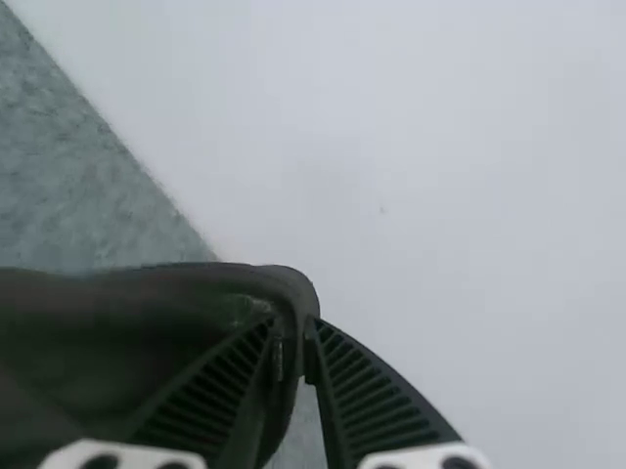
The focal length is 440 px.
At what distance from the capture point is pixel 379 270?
1.007 ft

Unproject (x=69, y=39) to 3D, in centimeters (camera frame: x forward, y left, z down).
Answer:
(25.8, 14.8, -11.4)

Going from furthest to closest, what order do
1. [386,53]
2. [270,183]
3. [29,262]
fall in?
[270,183] → [386,53] → [29,262]

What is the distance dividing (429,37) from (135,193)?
20.1 cm

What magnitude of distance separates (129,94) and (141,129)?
22 mm

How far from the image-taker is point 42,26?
25.4cm

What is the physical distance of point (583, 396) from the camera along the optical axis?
13.22 inches

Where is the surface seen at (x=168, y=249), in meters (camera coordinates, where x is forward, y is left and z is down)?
(0.289, 0.101, 0.010)

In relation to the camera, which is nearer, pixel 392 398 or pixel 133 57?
pixel 392 398

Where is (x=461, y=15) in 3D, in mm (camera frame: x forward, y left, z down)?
(241, -75, -120)

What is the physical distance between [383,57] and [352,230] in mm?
108

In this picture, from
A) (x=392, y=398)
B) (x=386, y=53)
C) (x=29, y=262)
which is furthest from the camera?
(x=386, y=53)

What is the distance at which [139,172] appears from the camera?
0.943 feet

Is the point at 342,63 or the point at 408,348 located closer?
the point at 342,63

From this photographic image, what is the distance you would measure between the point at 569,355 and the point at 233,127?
28.4cm

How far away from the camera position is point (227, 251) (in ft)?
1.047

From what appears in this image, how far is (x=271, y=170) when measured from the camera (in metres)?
0.283

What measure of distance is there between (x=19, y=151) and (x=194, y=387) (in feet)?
0.689

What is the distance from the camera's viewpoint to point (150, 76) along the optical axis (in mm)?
265

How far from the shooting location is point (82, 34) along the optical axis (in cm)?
25.6

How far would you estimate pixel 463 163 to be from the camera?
272 millimetres

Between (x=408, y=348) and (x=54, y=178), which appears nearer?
(x=54, y=178)

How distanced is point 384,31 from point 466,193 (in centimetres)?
10.9
